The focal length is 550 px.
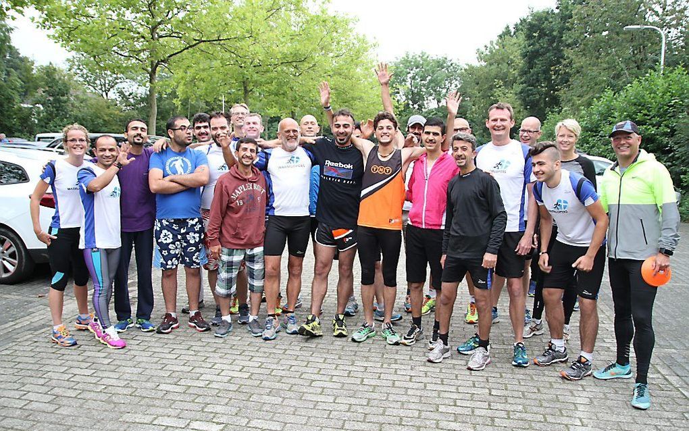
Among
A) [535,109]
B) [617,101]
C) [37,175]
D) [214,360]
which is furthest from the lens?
[535,109]

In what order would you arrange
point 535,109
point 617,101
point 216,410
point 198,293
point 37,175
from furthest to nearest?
point 535,109 → point 617,101 → point 37,175 → point 198,293 → point 216,410

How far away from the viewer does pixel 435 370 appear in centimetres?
468

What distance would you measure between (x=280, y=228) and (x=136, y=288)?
2816mm

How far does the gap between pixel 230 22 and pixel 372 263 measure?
43.0 feet

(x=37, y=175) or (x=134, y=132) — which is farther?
(x=37, y=175)

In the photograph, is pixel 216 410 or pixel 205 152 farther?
pixel 205 152

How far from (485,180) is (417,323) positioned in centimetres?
160

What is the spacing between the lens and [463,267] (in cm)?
484

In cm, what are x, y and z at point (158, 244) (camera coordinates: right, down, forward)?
(-186, 29, 548)

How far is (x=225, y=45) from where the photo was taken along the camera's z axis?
16875 mm

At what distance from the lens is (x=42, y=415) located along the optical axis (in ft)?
12.2

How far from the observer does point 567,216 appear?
4633mm

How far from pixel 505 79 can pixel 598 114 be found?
4077 cm

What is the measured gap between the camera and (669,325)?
19.7 ft

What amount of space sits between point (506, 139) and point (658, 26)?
114 ft

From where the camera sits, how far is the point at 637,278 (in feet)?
13.8

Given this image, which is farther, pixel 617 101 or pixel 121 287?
pixel 617 101

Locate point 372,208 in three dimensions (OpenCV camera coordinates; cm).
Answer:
(27, -7, 530)

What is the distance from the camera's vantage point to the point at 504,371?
4.68 m

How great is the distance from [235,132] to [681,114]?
44.0 feet

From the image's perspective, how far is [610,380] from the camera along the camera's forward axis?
448 cm

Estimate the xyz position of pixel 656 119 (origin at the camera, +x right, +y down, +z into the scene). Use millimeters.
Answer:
(9047, -2768, 15898)
